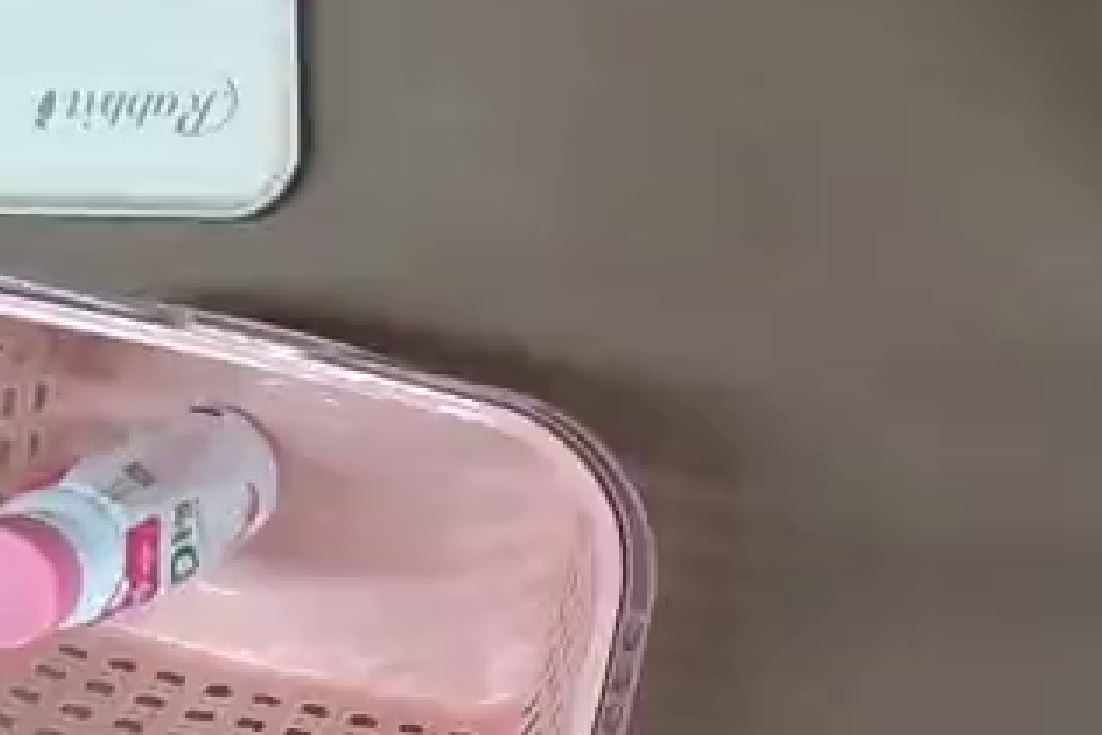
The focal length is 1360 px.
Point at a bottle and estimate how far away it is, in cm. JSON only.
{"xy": [106, 533], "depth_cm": 44.3}
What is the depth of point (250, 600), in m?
0.620
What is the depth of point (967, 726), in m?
0.650
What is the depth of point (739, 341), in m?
0.615
